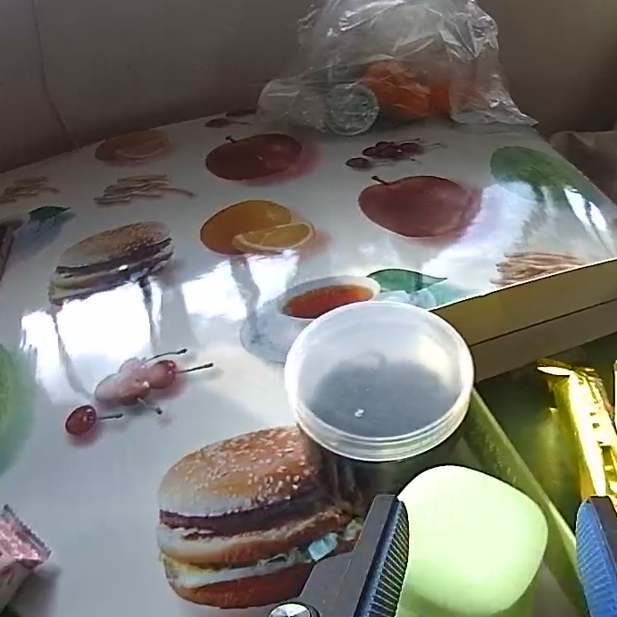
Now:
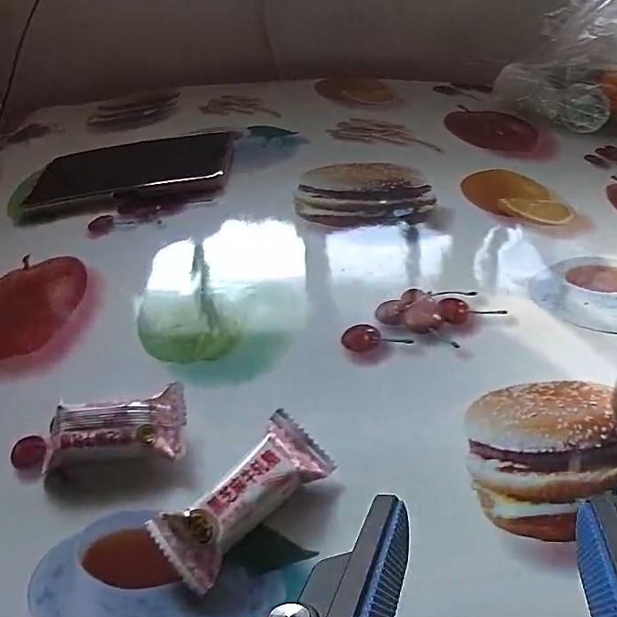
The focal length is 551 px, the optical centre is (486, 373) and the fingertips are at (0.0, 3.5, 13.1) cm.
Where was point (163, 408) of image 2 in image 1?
out of view
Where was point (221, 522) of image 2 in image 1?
out of view
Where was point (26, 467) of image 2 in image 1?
out of view
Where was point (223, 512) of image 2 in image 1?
out of view
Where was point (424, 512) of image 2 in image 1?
[123, 587]
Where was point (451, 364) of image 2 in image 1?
[153, 432]
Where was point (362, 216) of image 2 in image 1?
[102, 288]
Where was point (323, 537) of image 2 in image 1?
[48, 616]
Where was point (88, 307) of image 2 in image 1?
out of view
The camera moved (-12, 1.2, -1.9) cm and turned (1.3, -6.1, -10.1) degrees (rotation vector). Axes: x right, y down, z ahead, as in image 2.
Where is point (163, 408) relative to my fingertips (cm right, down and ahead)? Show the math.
In image 1: out of view, so can't triangulate
Depth: about 19.8 cm
Right of the camera: about -13.3 cm
Down from the camera: about 1.4 cm
Offset = (right, down, depth) - fingertips = (-13.3, 1.4, 19.8) - (0.0, 3.5, 13.1) = (-13.3, -2.1, 6.7) cm
Would closing now pinch that exact spot? no
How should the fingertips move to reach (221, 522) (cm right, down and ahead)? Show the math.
In image 1: out of view, so can't triangulate
Depth: about 17.2 cm
Right of the camera: about -9.3 cm
Down from the camera: about 5.2 cm
Offset = (right, down, depth) - fingertips = (-9.3, 5.2, 17.2) - (0.0, 3.5, 13.1) = (-9.3, 1.7, 4.1) cm
Would closing now pinch that exact spot? no
